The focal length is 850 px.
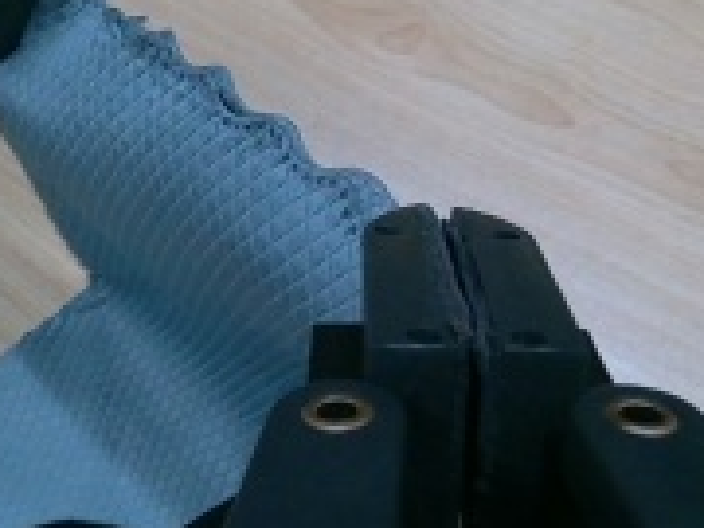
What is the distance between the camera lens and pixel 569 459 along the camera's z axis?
2.89 inches

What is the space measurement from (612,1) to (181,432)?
0.181m

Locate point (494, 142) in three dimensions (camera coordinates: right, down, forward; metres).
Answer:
(0.040, -0.033, 0.234)

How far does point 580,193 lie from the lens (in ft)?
0.730

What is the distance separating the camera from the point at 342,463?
6.6cm

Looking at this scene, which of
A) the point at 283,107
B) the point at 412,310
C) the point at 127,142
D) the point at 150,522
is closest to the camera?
the point at 412,310

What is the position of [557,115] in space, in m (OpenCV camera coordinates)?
(0.058, -0.042, 0.237)

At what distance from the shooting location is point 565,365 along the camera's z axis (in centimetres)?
7.8

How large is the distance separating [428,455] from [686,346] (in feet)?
0.450

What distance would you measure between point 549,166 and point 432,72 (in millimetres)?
47

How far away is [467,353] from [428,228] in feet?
0.085

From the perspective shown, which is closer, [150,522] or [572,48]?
[150,522]

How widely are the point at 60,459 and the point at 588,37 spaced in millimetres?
186

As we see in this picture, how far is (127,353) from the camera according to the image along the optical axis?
0.193m

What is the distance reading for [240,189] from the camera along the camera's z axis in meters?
0.130

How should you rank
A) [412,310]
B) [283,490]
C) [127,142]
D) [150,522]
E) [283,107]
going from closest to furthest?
[283,490] < [412,310] < [127,142] < [150,522] < [283,107]

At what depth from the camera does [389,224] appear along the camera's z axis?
0.337 ft

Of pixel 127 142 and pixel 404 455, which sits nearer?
pixel 404 455

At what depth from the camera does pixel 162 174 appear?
5.27 inches

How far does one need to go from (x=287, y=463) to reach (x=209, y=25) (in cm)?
22.5

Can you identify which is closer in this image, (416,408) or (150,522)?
(416,408)

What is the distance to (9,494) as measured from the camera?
0.193 meters

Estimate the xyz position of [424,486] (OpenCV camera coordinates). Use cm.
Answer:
(0.7, 2.1, 8.1)
